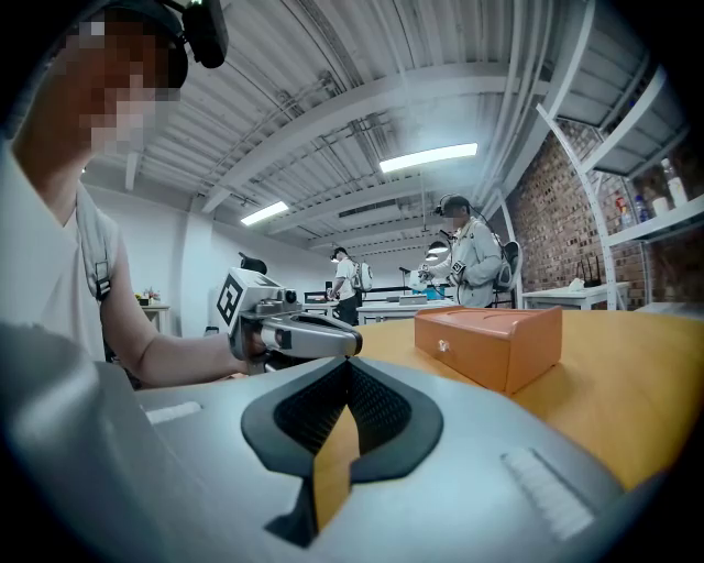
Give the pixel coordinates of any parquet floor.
I can't see the parquet floor here.
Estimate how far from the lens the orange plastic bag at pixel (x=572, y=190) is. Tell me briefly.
I don't see an orange plastic bag.
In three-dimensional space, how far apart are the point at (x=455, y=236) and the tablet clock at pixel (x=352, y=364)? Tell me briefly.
I can't spot any tablet clock.
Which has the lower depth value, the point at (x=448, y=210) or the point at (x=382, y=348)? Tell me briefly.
The closer one is the point at (x=382, y=348).
